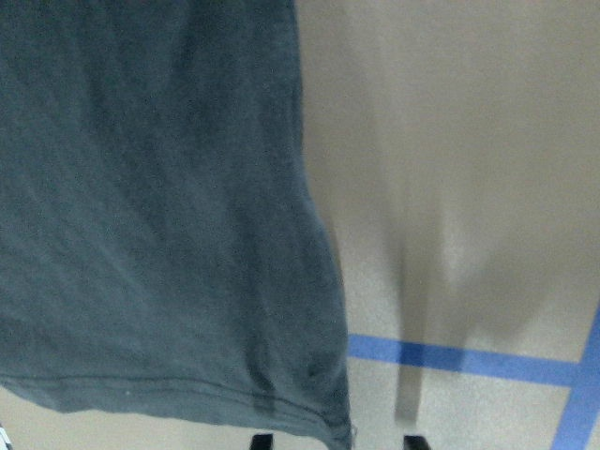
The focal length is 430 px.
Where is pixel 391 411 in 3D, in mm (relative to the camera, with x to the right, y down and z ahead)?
(33, 68, 157)

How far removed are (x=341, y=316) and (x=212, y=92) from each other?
7.8 centimetres

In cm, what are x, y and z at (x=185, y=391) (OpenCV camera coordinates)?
(-4.6, 6.7, 17.3)

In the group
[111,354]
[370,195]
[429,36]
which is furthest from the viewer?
[111,354]

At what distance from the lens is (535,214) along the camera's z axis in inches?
4.50

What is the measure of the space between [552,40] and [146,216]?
122 mm

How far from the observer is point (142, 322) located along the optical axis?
0.163 meters

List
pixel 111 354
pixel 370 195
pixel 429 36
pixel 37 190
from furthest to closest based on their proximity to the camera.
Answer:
pixel 111 354
pixel 37 190
pixel 370 195
pixel 429 36

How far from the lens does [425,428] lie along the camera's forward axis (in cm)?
15.6

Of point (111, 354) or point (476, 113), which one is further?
point (111, 354)

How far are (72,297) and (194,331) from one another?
0.054 m

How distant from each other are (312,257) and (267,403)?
64mm

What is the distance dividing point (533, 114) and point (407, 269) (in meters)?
0.054

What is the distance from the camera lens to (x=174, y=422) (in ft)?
0.627

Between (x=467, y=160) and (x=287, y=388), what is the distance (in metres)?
0.096

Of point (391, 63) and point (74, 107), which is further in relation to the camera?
point (74, 107)

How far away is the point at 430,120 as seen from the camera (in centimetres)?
11.1

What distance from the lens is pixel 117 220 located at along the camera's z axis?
0.144m

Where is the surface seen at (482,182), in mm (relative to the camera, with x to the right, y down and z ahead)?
(48, -11, 114)

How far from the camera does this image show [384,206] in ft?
0.406

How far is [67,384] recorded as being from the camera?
18.7 centimetres

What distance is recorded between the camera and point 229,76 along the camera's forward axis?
11.6 centimetres
